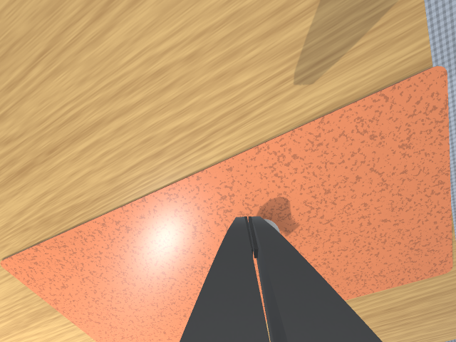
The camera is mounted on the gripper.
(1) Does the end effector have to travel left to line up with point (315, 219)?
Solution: No.
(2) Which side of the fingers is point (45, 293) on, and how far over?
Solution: 9.6 inches to the left.
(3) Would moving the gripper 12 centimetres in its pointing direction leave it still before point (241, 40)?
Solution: No.
